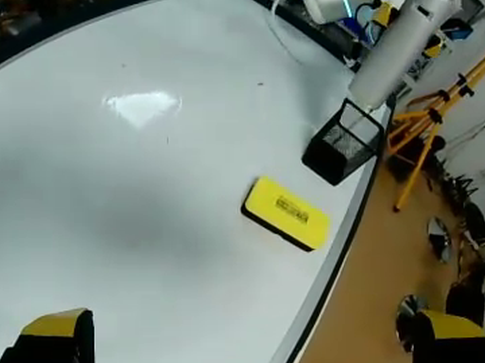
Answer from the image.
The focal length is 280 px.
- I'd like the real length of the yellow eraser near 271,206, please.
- 11.1cm
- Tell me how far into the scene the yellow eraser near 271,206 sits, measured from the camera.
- 33.5cm
